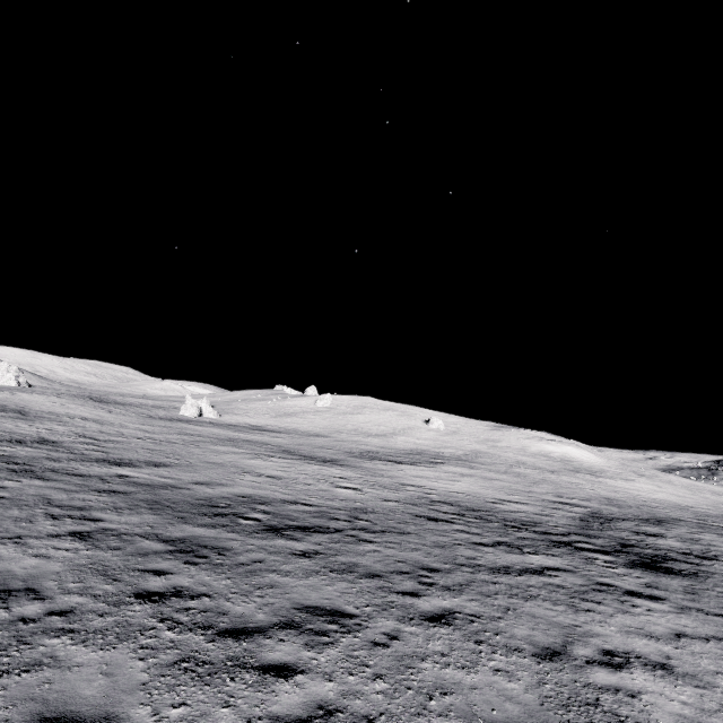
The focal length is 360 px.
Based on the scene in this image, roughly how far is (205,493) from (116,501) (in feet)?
11.3

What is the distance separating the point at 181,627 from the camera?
6.19 m

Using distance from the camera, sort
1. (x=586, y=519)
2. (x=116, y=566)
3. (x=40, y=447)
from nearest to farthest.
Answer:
(x=116, y=566), (x=40, y=447), (x=586, y=519)

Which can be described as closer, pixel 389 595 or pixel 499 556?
pixel 389 595

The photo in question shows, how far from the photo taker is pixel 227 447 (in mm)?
30219

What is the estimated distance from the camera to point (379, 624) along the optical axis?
23.5 ft

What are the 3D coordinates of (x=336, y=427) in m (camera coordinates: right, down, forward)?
(-4.38, 11.39, 62.28)

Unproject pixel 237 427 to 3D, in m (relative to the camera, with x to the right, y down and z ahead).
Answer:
(-17.12, 9.15, 50.03)

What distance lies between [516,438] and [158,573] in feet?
235

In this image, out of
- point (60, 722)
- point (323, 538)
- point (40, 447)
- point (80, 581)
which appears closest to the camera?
point (60, 722)

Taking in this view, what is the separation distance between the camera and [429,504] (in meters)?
19.9

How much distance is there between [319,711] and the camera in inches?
191

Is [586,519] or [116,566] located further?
[586,519]

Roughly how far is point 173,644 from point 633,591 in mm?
12691

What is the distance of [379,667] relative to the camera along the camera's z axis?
5898 millimetres

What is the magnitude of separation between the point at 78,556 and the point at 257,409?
214ft

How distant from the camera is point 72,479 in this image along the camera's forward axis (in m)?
14.5

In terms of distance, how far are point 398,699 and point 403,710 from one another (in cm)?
19

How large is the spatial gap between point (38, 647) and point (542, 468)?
5413cm

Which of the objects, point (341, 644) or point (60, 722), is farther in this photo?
point (341, 644)

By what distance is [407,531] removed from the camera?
14.0 metres

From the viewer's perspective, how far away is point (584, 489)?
37375 millimetres

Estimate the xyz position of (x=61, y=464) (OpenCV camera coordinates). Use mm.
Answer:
(-13884, 4785, 16734)
